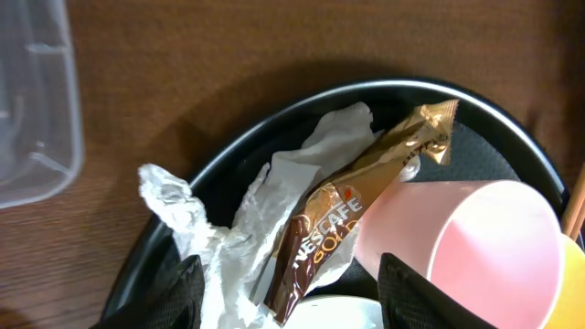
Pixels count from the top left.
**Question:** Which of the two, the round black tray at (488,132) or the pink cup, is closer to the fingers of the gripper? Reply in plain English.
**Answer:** Between the round black tray and the pink cup, the end effector is closest to the pink cup.

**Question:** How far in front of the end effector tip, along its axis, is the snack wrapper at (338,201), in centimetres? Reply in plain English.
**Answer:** The forward distance from the fingertips along the gripper's pointing direction to the snack wrapper is 5.4cm.

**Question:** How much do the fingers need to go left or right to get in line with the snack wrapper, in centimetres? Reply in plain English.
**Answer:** The lateral shift required before the jaws line up with the snack wrapper is 2.3cm to the right.

